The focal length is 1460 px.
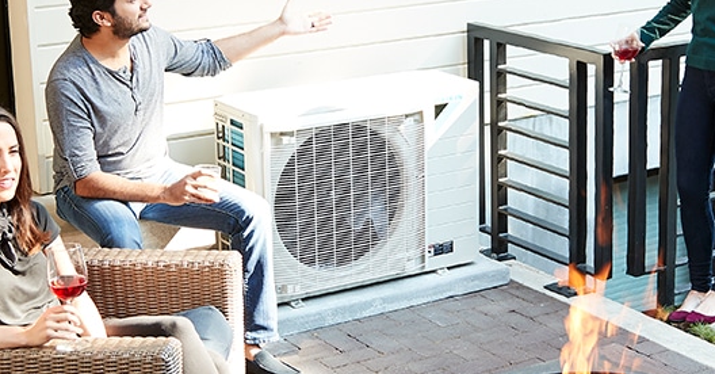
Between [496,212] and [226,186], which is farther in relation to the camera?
[496,212]

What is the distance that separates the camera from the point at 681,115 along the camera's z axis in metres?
4.70

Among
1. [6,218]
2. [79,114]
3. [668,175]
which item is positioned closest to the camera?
[6,218]

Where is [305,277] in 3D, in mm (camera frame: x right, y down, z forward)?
(-169, 295, 4820)

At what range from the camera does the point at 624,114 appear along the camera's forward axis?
629 cm

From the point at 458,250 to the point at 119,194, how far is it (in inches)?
57.9

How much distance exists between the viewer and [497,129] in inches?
216

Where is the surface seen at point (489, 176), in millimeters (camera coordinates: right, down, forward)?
(508, -39, 5604)

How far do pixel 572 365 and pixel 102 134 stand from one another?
1714 mm

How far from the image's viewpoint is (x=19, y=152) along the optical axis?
3.28 meters

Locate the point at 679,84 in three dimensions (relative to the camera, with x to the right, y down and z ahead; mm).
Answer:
(1203, -382, 5405)

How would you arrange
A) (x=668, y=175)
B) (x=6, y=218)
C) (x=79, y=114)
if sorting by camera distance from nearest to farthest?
(x=6, y=218) < (x=79, y=114) < (x=668, y=175)

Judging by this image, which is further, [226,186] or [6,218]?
[226,186]

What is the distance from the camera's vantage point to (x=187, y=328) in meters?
3.30

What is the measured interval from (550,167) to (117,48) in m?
1.88

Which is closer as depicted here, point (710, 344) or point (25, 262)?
point (25, 262)

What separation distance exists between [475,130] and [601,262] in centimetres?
65

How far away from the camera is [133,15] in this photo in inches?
165

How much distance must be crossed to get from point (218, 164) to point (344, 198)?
50cm

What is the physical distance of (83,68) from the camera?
418 cm

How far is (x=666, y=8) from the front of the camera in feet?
15.5

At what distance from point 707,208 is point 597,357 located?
838mm

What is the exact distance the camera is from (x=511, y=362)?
4439 mm
